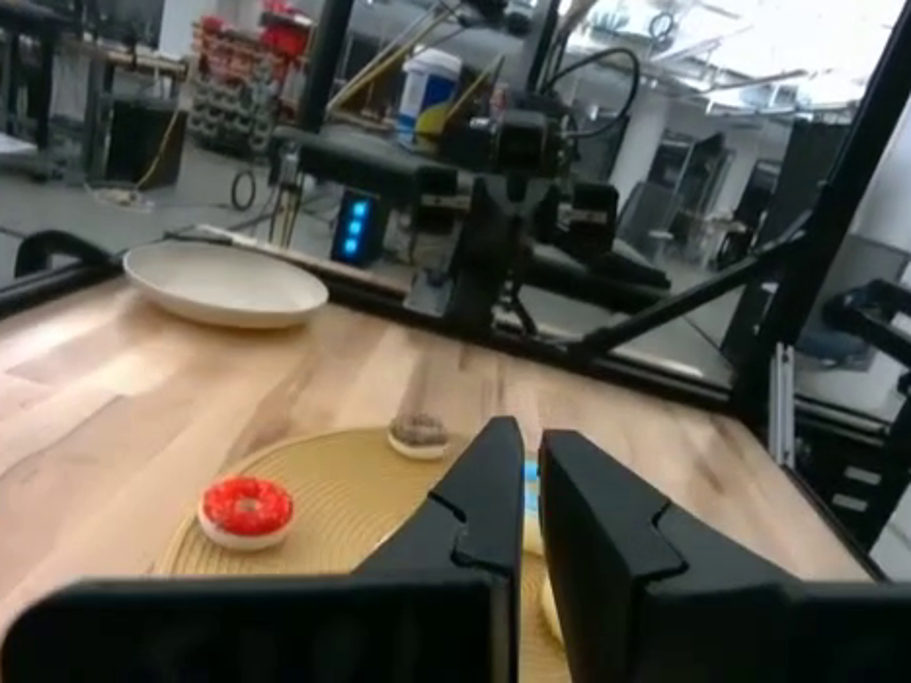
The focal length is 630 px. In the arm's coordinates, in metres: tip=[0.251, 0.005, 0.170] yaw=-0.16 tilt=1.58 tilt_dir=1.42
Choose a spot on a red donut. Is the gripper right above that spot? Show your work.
Red donut: at (246, 504)
Going straight down, the gripper lands: below the image
Gap right in the image ≈ -0.090 m
Gap up in the image ≈ 0.190 m
Image right, in the arm's axes = (cos(yaw), sin(yaw)) = (cos(-0.16), sin(-0.16)) = (0.987, -0.159)
Image up, in the arm's axes = (-sin(yaw), cos(yaw)) = (0.159, 0.987)
Move = gap right × image right + gap up × image up = -0.090 × (0.987, -0.159) + 0.190 × (0.159, 0.987) = (-0.059, 0.202) m
New position = tip + move = (0.251, 0.005) + (-0.059, 0.202) = (0.192, 0.207) m
Length of the move = √((-0.059)² + 0.202²) = 0.210 m
Lined up (within 0.02 m)? 0.210 ≥ 0.02, so no
